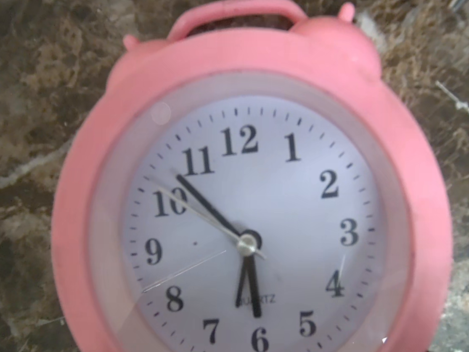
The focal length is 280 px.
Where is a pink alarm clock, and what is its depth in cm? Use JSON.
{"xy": [252, 246], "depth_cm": 8.4}
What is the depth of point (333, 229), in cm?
8.5
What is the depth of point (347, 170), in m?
0.08
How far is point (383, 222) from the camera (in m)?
0.08
